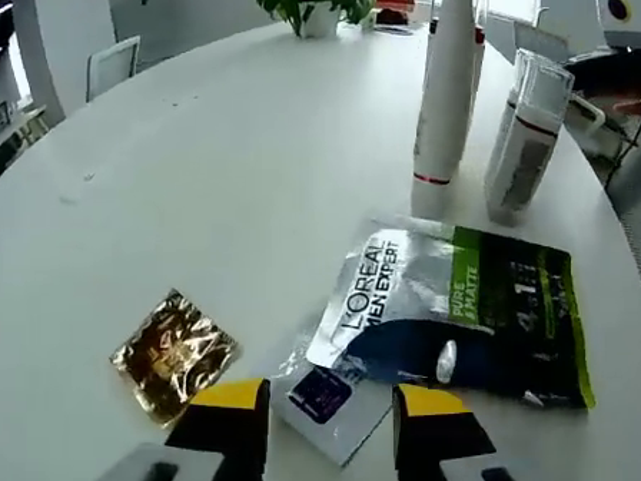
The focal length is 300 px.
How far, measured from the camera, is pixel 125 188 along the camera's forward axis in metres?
0.265

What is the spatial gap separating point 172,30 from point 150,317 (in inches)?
130.04

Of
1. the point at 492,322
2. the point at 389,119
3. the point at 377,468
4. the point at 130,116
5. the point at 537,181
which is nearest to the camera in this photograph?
the point at 377,468

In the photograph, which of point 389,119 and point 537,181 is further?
point 389,119

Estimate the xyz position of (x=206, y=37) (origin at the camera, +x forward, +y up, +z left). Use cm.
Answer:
(227.7, 194.1, 110.3)

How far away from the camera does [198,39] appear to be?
229.2cm

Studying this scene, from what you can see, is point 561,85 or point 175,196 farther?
point 175,196

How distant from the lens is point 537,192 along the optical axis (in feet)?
0.736

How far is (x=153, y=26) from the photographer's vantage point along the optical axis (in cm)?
219.5

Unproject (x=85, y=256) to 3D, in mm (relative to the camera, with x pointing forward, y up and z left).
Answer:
(203, -12, 204)

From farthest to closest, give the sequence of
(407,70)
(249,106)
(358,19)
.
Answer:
(358,19) > (407,70) > (249,106)

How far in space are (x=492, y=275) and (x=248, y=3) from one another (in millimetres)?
2865

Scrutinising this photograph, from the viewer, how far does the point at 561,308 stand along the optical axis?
0.142 m

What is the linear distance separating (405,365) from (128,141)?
436mm

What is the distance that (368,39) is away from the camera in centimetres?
74.8

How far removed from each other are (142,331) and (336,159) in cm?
20.7

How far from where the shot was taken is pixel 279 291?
172 millimetres

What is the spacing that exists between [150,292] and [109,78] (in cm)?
114.0

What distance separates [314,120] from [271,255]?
0.651 feet

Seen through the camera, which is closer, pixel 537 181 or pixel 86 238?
pixel 537 181

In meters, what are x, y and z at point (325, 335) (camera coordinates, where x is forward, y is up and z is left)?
(0.148, -0.048, -0.002)

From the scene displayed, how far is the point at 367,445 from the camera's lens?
4.36 inches

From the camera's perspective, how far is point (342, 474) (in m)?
0.102
